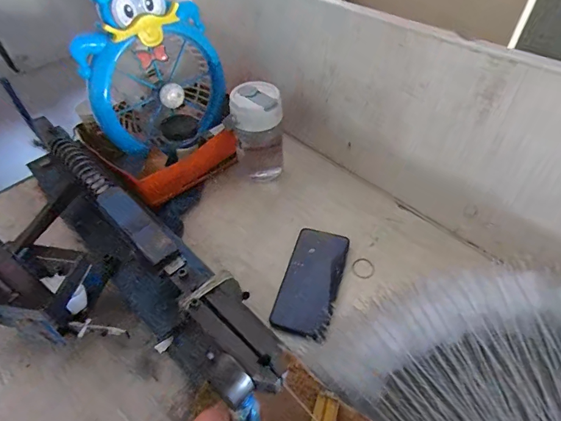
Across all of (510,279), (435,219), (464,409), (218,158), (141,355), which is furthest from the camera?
(218,158)

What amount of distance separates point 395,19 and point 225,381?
0.450 meters

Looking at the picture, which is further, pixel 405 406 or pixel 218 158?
pixel 218 158

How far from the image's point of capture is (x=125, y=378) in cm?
45.9

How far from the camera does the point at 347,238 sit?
0.562 metres

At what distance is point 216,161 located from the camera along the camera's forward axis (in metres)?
0.632

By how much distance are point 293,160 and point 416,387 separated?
16.25 inches

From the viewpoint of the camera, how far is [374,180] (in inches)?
24.61

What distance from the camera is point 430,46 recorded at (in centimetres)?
44.8

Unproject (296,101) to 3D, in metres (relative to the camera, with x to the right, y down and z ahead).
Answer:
(0.027, -0.189, 0.642)

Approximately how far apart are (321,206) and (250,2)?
0.357 m

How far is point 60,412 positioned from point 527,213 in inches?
24.41

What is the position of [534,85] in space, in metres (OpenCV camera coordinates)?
(0.266, -0.131, 0.387)

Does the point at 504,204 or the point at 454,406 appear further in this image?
the point at 504,204

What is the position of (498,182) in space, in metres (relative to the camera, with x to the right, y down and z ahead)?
(0.281, -0.036, 0.476)

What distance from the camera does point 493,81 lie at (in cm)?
41.6

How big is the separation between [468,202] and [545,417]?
0.267m

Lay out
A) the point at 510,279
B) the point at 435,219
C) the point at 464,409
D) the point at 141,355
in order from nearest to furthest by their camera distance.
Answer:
the point at 464,409 < the point at 510,279 < the point at 141,355 < the point at 435,219

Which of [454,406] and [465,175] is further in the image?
[465,175]

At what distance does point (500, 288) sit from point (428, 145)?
0.720 ft

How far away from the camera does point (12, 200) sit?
2.144ft

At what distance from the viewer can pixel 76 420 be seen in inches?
17.01

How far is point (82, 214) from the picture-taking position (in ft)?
1.787
